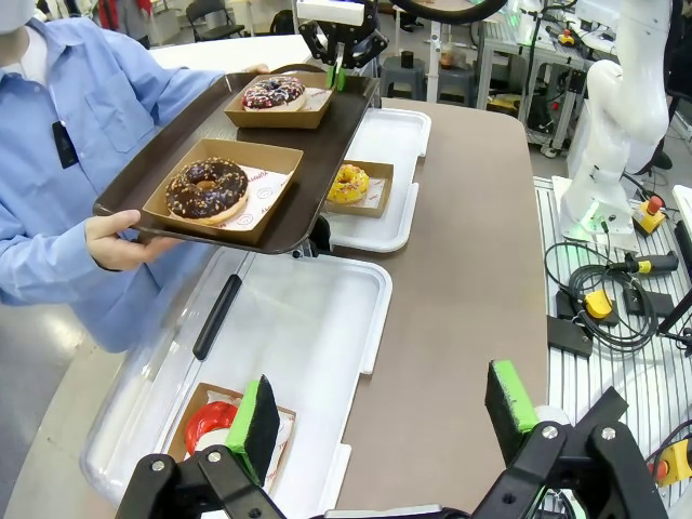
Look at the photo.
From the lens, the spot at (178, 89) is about 68.7 centimeters away.
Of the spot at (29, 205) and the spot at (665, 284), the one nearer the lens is the spot at (29, 205).
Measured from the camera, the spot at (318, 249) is 63.9 centimeters away.
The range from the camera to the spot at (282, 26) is 311.8 centimeters.
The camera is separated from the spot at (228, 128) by 55.0 centimeters.
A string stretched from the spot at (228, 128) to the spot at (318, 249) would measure 24.1 centimeters.
